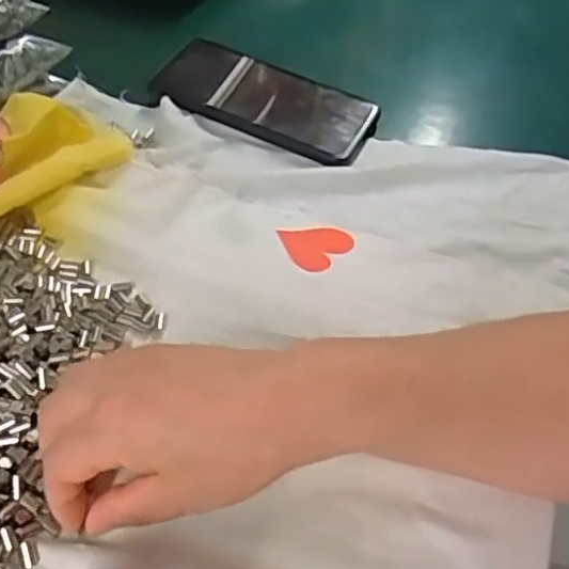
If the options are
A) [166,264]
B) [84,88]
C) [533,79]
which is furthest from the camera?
[533,79]

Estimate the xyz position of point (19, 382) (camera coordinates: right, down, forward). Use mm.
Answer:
(-130, 48, 341)

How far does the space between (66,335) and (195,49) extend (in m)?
0.274

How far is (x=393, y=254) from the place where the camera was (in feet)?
1.453

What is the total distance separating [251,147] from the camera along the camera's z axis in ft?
1.665

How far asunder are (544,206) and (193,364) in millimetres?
306

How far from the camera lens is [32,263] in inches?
16.16

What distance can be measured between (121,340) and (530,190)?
0.985ft

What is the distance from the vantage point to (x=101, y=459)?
26.9cm

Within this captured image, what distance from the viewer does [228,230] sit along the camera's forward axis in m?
0.442

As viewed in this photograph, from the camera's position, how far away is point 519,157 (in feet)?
1.691

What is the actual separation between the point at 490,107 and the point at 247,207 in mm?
243

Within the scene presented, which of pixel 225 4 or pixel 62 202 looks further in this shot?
pixel 225 4

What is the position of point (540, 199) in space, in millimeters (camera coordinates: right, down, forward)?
(175, -58, 493)

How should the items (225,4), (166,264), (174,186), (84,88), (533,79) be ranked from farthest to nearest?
(225,4) → (533,79) → (84,88) → (174,186) → (166,264)

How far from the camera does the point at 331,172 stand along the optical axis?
19.09 inches

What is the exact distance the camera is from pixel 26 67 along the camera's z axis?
477 mm

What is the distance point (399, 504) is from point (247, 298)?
14.1 cm

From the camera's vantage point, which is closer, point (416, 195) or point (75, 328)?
point (75, 328)

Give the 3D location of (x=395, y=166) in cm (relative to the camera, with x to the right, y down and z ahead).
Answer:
(7.6, -8.1, 49.0)

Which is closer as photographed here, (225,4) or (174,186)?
(174,186)

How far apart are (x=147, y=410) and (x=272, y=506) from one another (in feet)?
0.310

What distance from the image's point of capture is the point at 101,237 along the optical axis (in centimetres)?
42.3
